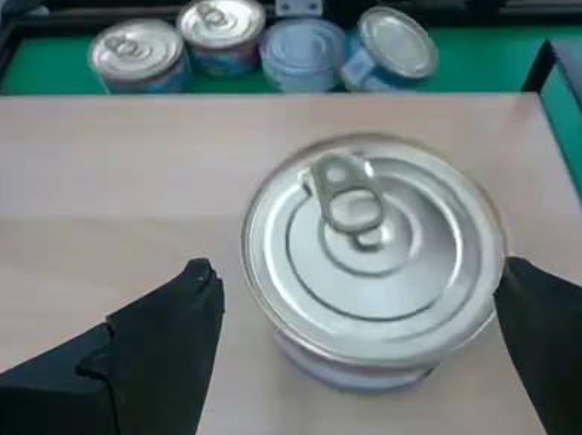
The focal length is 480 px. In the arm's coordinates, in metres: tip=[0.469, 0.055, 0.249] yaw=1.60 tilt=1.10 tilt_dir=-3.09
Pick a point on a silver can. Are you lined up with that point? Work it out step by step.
Silver can: at (370, 264)
Going straight down, the gripper lands at: (356, 354)
Gap right in the image: about 0.006 m
Gap up in the image: about 0.027 m
Image right, in the arm's axes = (cos(yaw), sin(yaw)) = (cos(1.60), sin(1.60)) = (-0.029, 1.000)
Image up, in the arm's axes = (-sin(yaw), cos(yaw)) = (-1.000, -0.029)
Move = gap right * image right + gap up * image up = 0.006 * (-0.029, 1.000) + 0.027 * (-1.000, -0.029) = (-0.027, 0.005) m
New position = tip + move = (0.469, 0.055) + (-0.027, 0.005) = (0.442, 0.060) m
Length of the move = sqrt((-0.027)^2 + 0.005^2) = 0.027 m
Lined up (within 0.02 m)? 0.027 >= 0.02, so no
